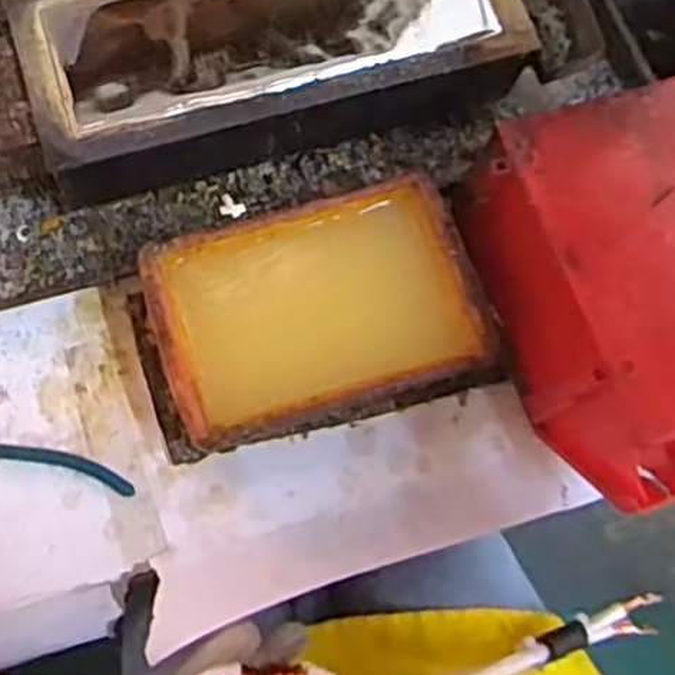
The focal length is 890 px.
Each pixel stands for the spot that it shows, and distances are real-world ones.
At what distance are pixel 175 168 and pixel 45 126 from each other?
3.57 inches

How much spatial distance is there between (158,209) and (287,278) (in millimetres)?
122

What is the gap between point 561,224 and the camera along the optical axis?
53.7 centimetres

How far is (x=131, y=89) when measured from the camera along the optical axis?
55.6cm

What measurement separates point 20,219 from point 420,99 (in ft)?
0.993

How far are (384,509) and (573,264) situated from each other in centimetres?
19.6

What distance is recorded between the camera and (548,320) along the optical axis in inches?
22.33

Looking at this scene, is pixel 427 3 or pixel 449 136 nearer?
pixel 427 3

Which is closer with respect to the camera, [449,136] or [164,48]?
[164,48]

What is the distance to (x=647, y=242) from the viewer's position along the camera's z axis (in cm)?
55.0

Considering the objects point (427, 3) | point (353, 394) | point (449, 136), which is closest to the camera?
point (353, 394)

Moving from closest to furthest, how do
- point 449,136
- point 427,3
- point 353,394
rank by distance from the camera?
point 353,394, point 427,3, point 449,136

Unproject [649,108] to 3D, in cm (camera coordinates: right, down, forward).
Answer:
(19.5, -14.6, 57.2)

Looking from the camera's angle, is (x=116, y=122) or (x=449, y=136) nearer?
(x=116, y=122)

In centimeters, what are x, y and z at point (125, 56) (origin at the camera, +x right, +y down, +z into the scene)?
(-14.0, -18.6, 56.2)

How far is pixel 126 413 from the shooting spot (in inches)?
23.10

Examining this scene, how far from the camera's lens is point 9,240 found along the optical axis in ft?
1.972

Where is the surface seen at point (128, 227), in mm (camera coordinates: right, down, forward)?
(-148, -78, 613)

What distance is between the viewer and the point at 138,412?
58.8 cm

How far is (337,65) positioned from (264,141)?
0.228 feet

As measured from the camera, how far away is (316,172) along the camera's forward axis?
64.2 centimetres

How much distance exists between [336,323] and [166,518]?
16.4 centimetres

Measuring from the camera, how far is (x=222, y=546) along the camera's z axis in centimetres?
56.9
